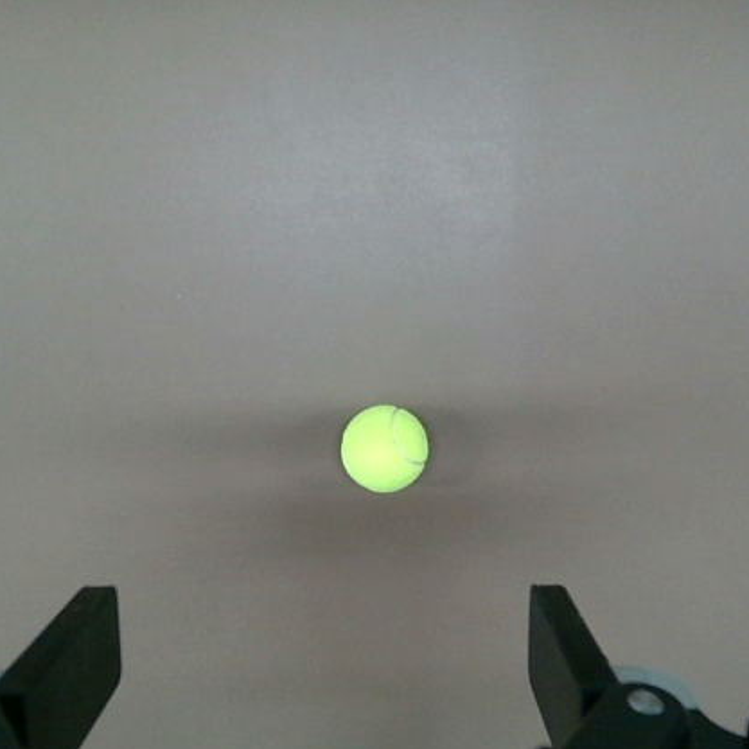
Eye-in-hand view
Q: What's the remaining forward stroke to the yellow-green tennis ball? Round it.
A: around 13 in
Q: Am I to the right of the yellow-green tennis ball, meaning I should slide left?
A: no
